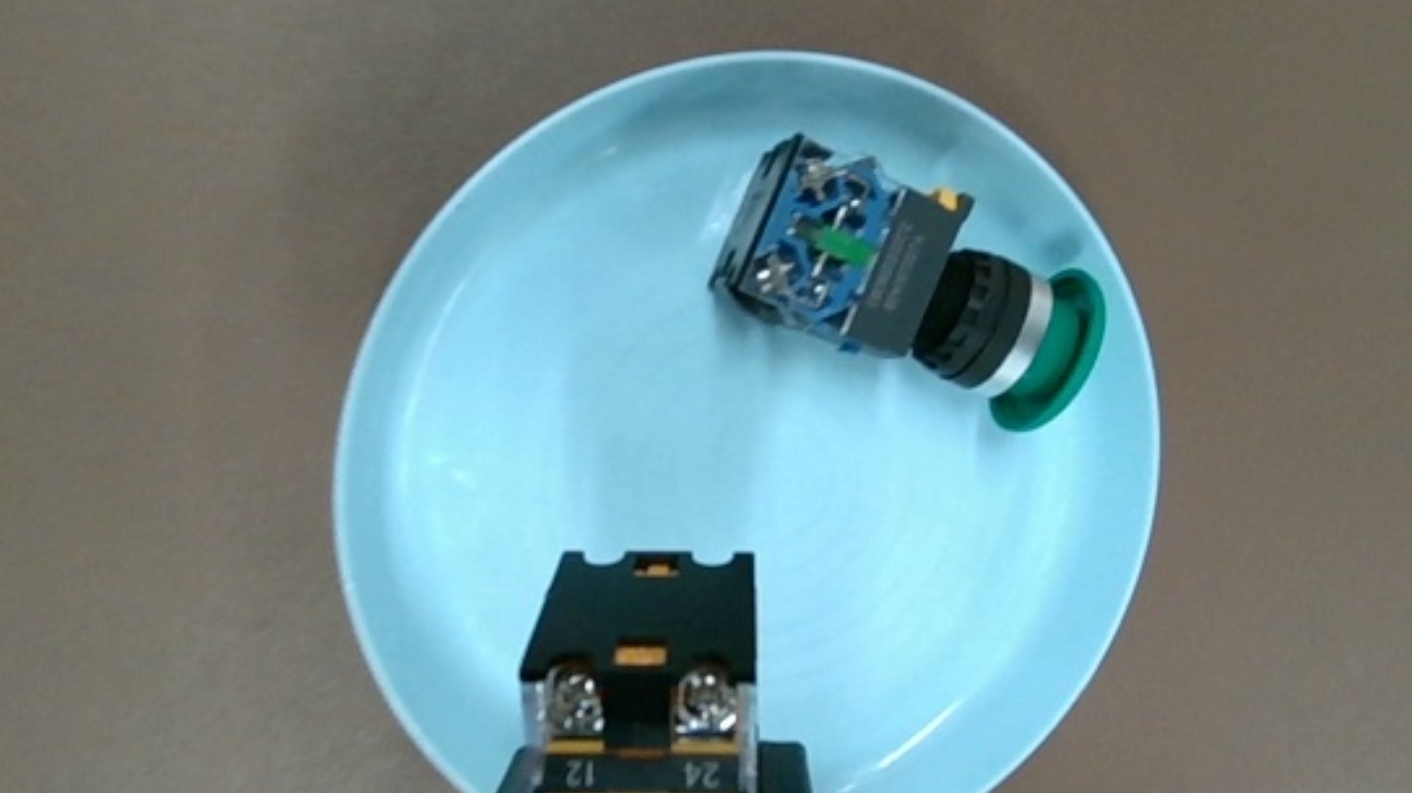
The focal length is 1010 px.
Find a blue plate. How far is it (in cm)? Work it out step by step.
Position in the image: (555, 396)
Edges: (346, 397), (1155, 481)
Size in the image = sqrt((1155 - 346)^2 + (481 - 397)^2) = 813 px
True size ≈ 18.2 cm
Depth = focal length * true size / size in the image = 1010 * 18.2 / 813 = 22.6 cm
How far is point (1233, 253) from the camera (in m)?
0.26
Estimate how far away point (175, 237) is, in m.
0.20
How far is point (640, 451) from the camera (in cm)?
22.6
